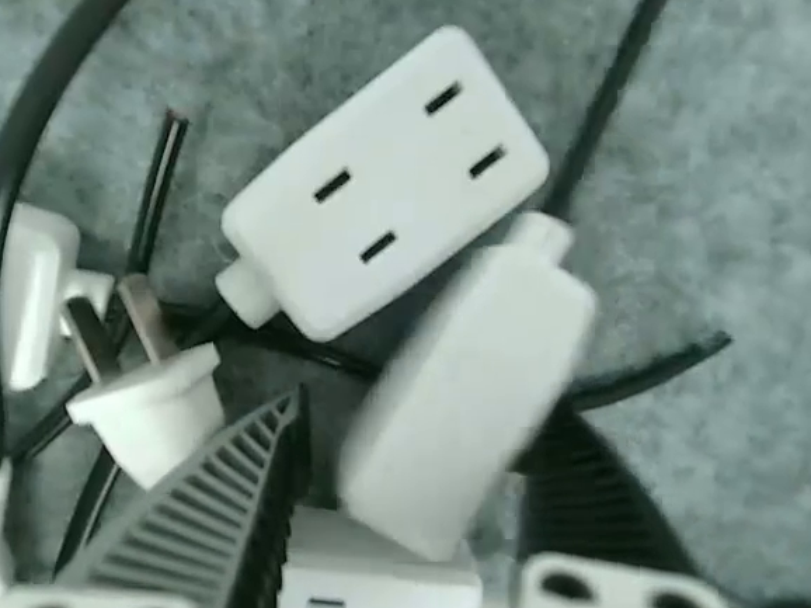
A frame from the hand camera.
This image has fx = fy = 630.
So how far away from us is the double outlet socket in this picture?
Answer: The depth is 100 millimetres.
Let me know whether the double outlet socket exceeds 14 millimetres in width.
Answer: Yep
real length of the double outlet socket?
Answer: I'd put the double outlet socket at 57 millimetres.
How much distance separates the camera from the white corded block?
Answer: It's 101 millimetres away.
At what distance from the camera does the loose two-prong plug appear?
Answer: Somewhere near 101 millimetres.
